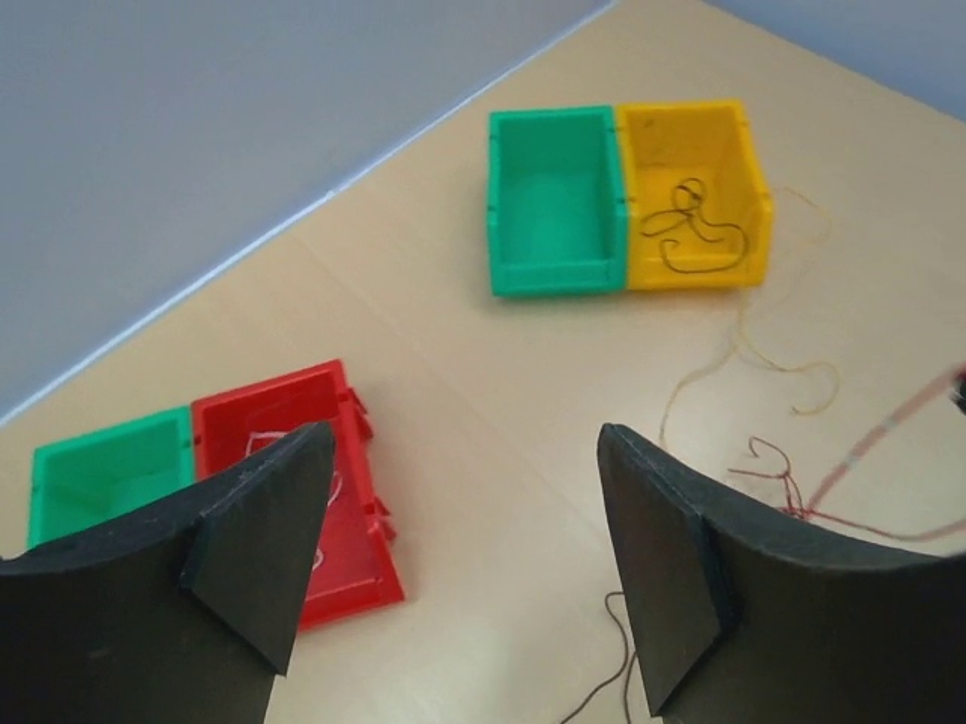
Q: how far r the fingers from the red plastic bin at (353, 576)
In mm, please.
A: It's 348 mm.
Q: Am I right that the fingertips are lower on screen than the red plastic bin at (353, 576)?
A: No.
